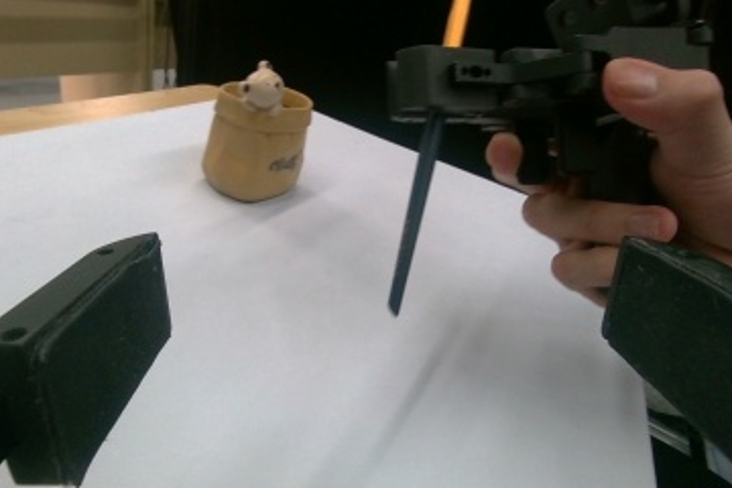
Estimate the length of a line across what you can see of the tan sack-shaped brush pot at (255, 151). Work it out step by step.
Real size ≈ 7.3 cm
Edges: (210, 134), (302, 151)
Size in the image = √((302 - 210)² + (151 - 134)²) = 94 px
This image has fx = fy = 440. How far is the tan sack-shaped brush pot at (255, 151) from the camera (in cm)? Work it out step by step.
Distance from the camera = focal length · real size / size in the image = 440 · 7.3 / 94 = 34.2 cm
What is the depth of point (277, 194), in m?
0.369
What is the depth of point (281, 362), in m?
0.228
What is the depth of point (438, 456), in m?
0.203
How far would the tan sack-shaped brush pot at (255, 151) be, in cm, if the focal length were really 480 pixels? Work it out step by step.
Distance from the camera = focal length · real size / size in the image = 480 · 7.3 / 94 = 37.3 cm
